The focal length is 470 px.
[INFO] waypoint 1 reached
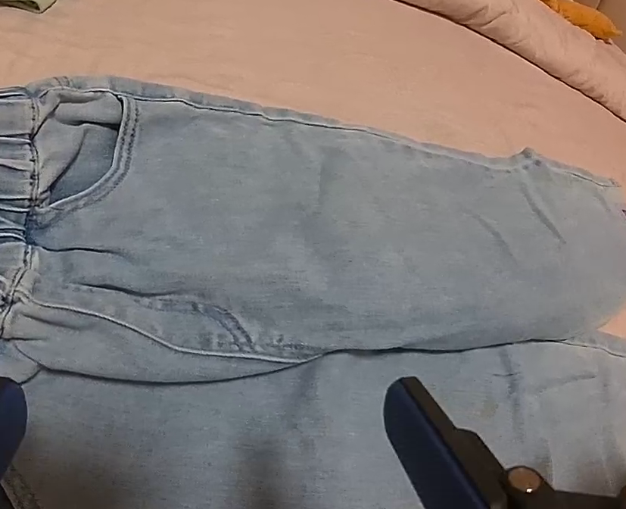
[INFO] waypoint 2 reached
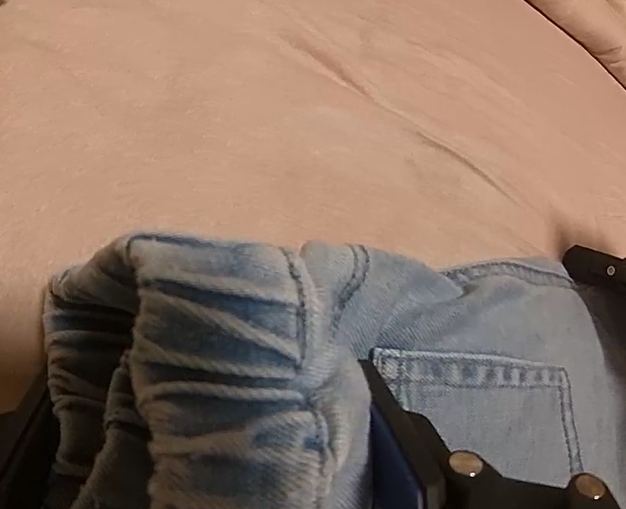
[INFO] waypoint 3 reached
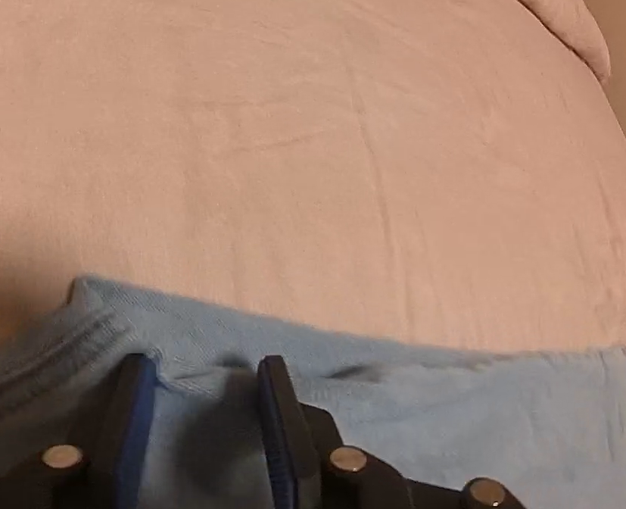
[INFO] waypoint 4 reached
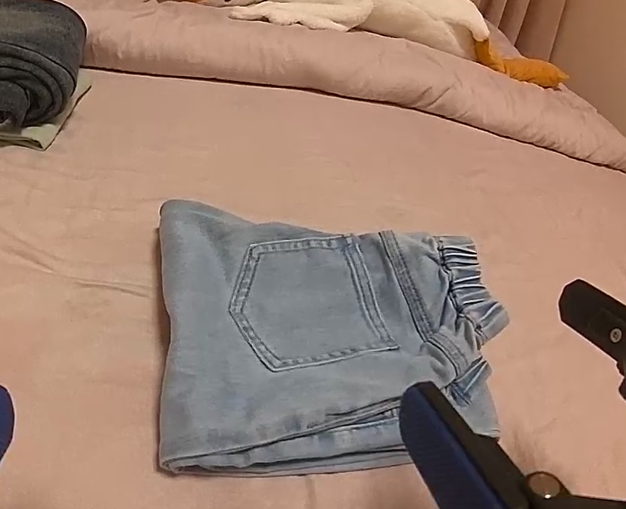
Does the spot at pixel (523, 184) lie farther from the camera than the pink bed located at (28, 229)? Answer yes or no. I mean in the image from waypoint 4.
Yes
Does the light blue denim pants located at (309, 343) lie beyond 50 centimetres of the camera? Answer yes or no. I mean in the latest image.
No
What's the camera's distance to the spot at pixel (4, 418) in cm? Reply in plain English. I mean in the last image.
The depth is 9.1 centimetres.
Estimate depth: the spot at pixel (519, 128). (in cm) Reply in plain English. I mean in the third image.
About 33.7 centimetres.
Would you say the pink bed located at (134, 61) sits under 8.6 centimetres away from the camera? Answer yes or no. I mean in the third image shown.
No
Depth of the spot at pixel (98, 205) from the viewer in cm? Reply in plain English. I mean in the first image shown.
Roughly 21.3 centimetres from the viewpoint.
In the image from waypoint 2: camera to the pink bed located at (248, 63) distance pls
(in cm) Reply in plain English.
About 18.1 centimetres from the camera.
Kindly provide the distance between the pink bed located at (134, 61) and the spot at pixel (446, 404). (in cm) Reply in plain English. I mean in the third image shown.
17.3 centimetres
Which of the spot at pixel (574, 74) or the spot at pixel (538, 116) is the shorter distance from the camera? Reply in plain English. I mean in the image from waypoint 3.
The spot at pixel (538, 116) is the nearer one.
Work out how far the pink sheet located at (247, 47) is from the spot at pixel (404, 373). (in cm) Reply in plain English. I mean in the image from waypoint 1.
About 29.1 centimetres.
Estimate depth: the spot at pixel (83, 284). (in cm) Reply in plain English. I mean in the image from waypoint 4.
Its depth is about 30.7 centimetres.
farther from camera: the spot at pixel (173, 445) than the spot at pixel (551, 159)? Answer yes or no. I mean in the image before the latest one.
No
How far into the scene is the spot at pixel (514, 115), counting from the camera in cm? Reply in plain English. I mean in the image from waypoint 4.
Somewhere near 79.2 centimetres.
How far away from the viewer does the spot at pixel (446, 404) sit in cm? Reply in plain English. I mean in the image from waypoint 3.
Roughly 17.6 centimetres from the viewpoint.
